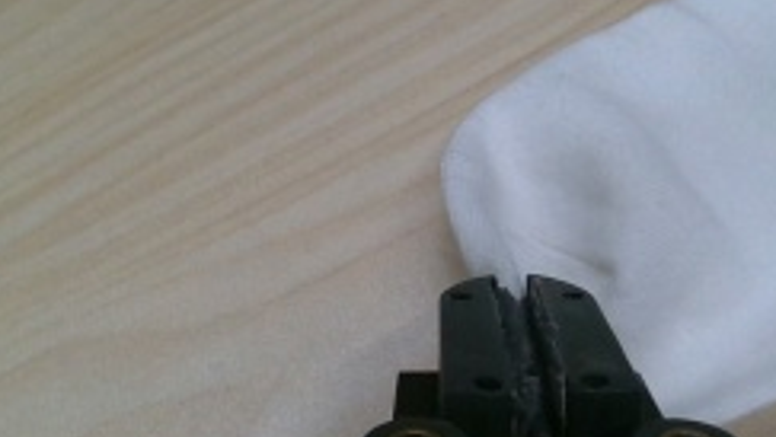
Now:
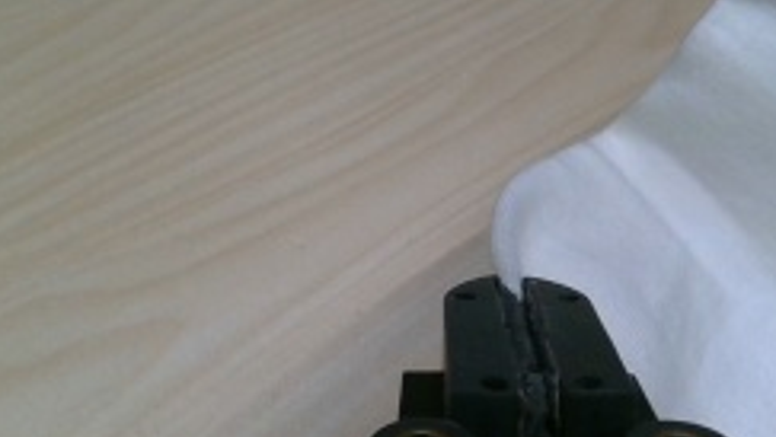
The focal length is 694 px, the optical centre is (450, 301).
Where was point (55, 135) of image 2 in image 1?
[104, 84]
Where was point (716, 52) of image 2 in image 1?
moved
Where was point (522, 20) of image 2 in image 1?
out of view
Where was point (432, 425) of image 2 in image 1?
on the gripper
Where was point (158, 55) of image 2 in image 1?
out of view
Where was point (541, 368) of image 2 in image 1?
on the gripper
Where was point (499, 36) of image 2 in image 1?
out of view
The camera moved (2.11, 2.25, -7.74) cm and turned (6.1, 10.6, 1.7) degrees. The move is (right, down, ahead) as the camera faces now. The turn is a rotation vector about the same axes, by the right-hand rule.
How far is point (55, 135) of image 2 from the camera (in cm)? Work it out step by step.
Match in image 1: (104, 84)
Lens distortion: small
Without the rotation = (104, 84) rotated by (-6.1, -10.6, -1.7) degrees = (-68, 155)
Disparity in x = -68 - 55 = -123 px
Pixels from centre = -68 - 450 = -518 px
Depth = (focal length × move right - pixels from centre × move ahead) / disparity = (694 × 2.11 - (-518) × (-7.74)) / (-123) = (1464.34 - 4009.32) / (-123) = -2544.98 / (-123) = 20.7 cm
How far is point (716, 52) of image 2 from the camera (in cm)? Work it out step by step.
Match in image 1: it moved, so can't triangulate
Depth by eye ≈ 15.1 cm
